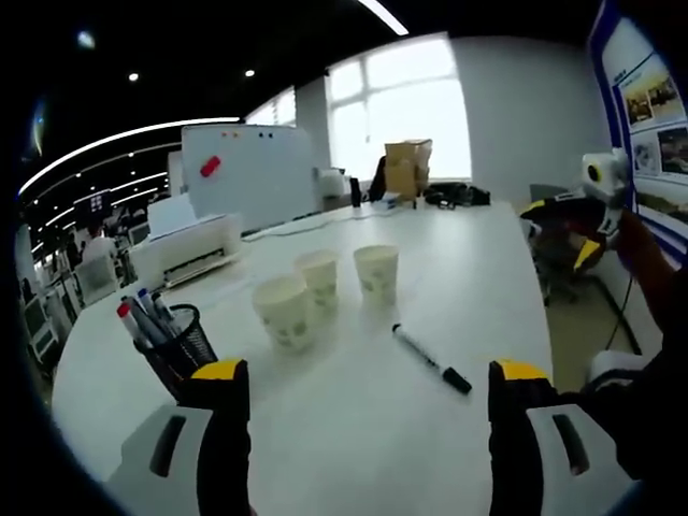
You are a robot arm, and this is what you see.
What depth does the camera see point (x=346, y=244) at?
It's about 0.714 m away.

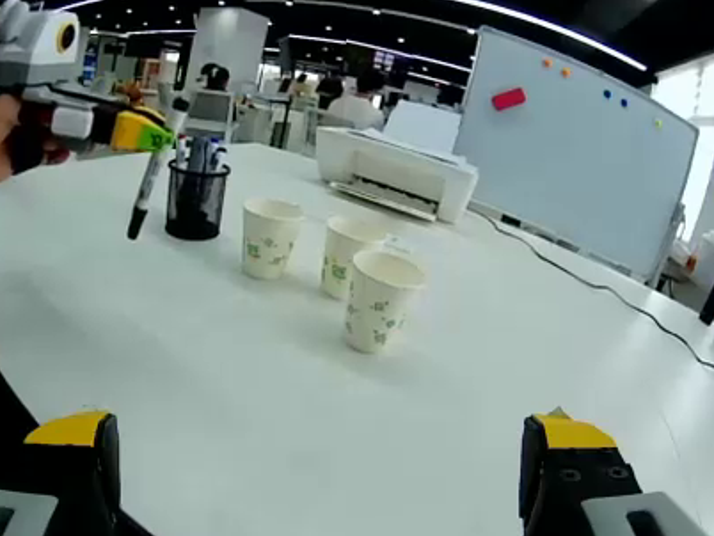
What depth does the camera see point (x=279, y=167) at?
It's about 1.057 m away.

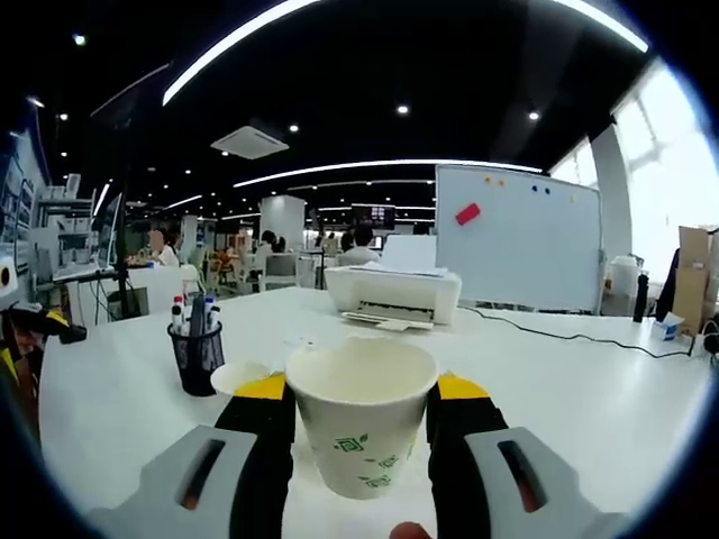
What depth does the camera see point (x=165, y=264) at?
It's about 1.924 m away.

